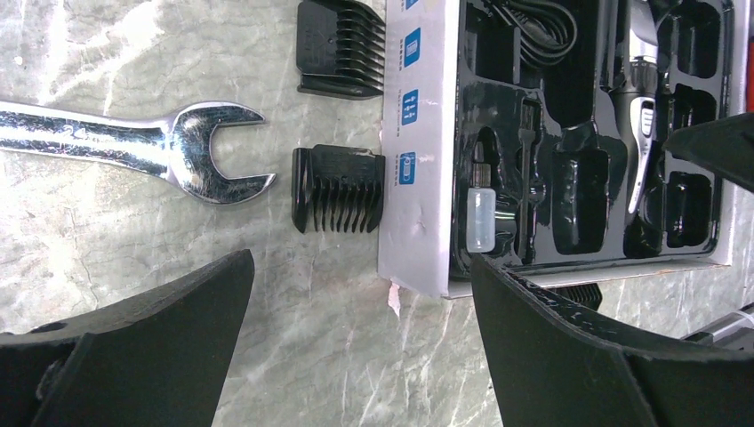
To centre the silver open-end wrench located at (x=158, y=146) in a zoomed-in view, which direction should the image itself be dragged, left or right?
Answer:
Right
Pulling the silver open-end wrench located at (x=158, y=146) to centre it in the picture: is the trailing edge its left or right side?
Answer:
Left
